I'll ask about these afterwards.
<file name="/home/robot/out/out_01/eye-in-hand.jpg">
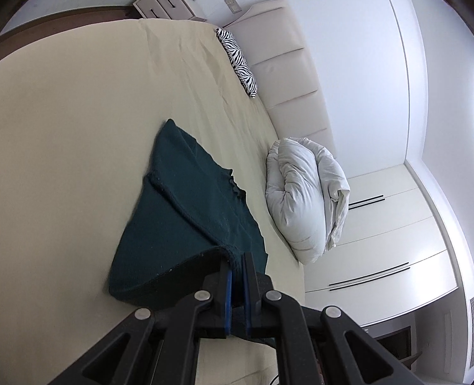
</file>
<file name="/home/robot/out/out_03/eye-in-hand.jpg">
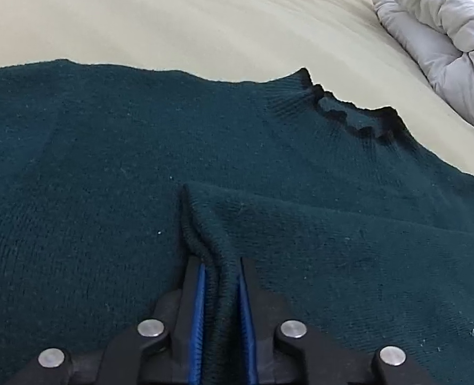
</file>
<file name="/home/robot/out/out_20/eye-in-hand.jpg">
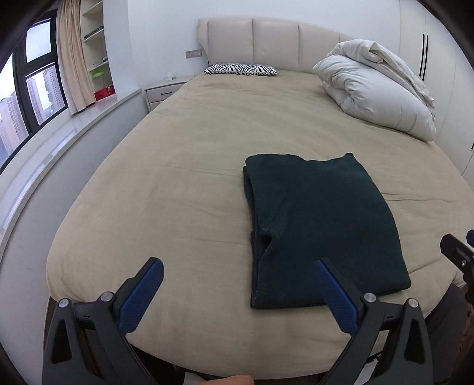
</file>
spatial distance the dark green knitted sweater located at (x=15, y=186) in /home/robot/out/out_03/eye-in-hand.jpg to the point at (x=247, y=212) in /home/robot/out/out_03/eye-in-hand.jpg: 9.7 centimeters
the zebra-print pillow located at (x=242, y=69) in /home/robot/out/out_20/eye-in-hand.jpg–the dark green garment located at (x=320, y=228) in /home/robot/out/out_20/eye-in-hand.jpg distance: 145.0 centimeters
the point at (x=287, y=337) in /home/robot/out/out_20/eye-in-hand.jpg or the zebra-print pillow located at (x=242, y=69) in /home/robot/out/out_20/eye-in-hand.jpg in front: The point at (x=287, y=337) in /home/robot/out/out_20/eye-in-hand.jpg
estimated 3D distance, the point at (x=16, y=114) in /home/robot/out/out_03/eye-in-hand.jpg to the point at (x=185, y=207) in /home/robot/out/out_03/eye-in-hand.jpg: 9.4 centimeters
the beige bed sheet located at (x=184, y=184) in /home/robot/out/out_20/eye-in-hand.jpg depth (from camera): 30.9 centimeters
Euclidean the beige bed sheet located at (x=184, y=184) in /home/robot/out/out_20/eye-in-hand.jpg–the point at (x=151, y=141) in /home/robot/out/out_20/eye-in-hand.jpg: 21.2 centimeters
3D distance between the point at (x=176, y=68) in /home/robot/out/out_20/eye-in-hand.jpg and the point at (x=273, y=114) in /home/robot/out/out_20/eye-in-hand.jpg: 177.6 centimeters
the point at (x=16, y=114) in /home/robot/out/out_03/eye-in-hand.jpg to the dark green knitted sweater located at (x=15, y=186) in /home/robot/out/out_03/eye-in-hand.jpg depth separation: 2.1 centimeters
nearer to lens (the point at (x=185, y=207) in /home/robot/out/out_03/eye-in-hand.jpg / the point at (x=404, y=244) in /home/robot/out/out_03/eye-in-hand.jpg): The point at (x=185, y=207) in /home/robot/out/out_03/eye-in-hand.jpg
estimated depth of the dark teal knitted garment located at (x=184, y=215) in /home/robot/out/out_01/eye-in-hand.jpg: 30.5 centimeters
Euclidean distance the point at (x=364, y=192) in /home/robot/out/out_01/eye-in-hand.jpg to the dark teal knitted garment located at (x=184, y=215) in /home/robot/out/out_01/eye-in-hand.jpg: 254.7 centimeters
